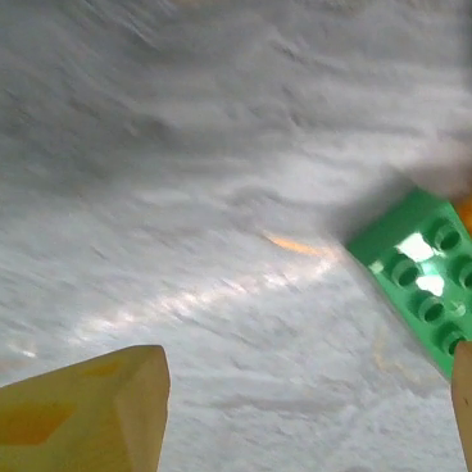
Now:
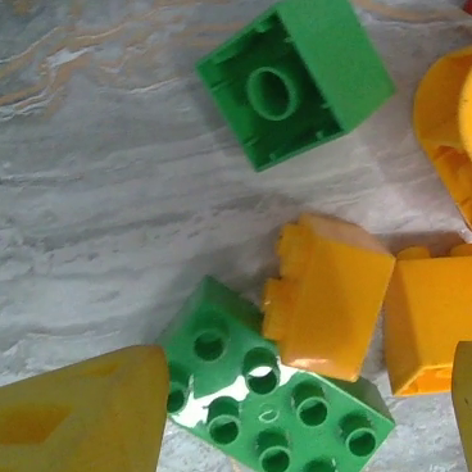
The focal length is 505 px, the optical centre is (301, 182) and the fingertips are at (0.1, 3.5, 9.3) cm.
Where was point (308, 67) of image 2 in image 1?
out of view
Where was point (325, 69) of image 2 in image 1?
out of view
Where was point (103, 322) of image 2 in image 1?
[324, 204]
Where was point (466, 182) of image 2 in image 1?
out of view
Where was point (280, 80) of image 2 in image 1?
out of view
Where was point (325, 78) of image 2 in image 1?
out of view
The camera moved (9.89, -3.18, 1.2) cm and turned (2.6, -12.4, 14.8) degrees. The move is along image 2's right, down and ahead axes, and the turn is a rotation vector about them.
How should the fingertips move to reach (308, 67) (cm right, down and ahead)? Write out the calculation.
Match in image 1: out of view, so can't triangulate
Estimated depth ≈ 10.6 cm
Right of the camera = (x − centre x) × depth ÷ focal length = (308 − 301) × 10.6 ÷ 505 = 0.1 cm
Down from the camera = (y − centre y) × depth ÷ focal length = (67 − 182) × 10.6 ÷ 505 = -2.4 cm
Offset = (right, down, depth) − fingertips = (0.1, -2.4, 10.6) − (0.1, 3.5, 9.3) = (0.0, -5.9, 1.3) cm
Is that point where the fingertips would close? no
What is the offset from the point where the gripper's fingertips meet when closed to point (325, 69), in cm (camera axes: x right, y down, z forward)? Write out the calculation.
Match in image 1: out of view, so can't triangulate
Estimated depth ≈ 10.9 cm
Right of the camera = (x − centre x) × depth ÷ focal length = (325 − 301) × 10.9 ÷ 505 = 0.5 cm
Down from the camera = (y − centre y) × depth ÷ focal length = (69 − 182) × 10.9 ÷ 505 = -2.4 cm
Offset = (right, down, depth) − fingertips = (0.5, -2.4, 10.9) − (0.1, 3.5, 9.3) = (0.4, -5.9, 1.6) cm
Is that point where the fingertips would close? no
